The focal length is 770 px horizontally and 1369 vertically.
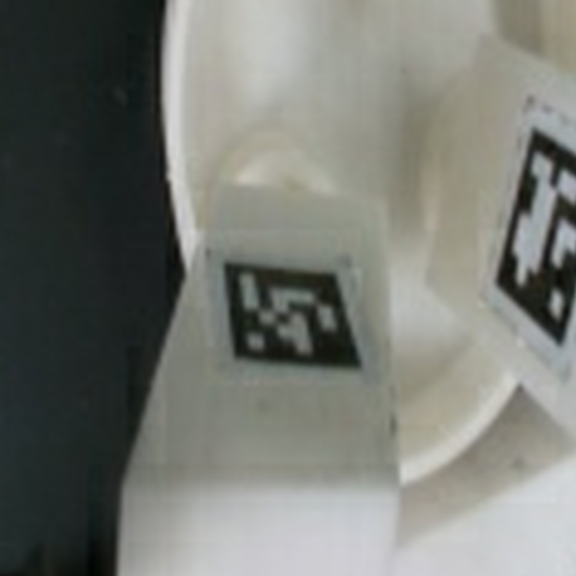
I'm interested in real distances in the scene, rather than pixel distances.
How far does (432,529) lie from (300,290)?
7.6cm

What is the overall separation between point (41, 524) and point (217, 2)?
8.9 cm

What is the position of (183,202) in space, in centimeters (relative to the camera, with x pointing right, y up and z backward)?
(-2.3, 1.1, -17.2)

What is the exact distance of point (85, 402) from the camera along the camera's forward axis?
8.00 inches

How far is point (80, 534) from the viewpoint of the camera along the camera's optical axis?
0.208 meters

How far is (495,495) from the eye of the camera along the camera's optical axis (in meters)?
0.193

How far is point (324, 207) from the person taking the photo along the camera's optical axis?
0.508ft

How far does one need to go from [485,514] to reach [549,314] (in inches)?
1.94

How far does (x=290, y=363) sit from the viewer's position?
0.118m

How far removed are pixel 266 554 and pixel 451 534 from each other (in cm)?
10.2

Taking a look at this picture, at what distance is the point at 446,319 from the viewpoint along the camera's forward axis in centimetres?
20.7

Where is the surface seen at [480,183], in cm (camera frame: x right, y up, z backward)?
(4.5, 1.4, -17.8)

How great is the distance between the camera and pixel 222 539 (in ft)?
0.328

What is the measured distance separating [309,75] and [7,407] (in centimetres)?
9.0

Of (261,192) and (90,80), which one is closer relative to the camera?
(261,192)

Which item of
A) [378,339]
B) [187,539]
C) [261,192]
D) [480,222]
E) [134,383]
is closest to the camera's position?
[187,539]

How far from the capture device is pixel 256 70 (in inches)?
7.49

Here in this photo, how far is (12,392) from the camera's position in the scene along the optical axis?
20.0 cm

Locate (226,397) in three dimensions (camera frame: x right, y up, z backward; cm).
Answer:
(-0.9, -0.9, -11.0)

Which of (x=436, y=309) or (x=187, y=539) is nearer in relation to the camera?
(x=187, y=539)

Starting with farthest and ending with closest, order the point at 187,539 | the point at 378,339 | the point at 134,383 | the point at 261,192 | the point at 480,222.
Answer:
the point at 134,383, the point at 480,222, the point at 261,192, the point at 378,339, the point at 187,539

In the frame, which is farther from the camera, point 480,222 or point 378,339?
point 480,222

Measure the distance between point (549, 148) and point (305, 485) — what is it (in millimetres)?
85
